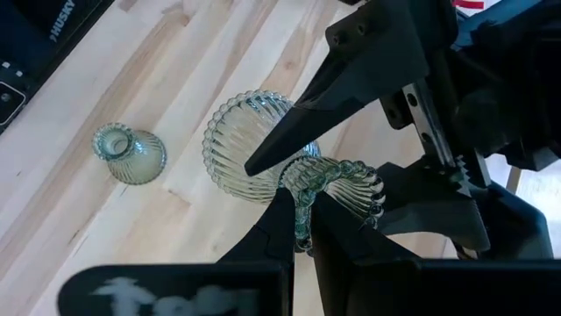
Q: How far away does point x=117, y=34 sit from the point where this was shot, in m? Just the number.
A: 0.377
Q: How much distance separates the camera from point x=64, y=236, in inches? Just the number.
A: 12.6
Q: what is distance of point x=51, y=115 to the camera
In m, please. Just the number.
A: 0.341
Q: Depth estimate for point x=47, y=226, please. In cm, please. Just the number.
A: 31.9
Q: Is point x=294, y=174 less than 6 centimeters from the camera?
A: no
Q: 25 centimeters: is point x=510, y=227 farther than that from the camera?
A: no
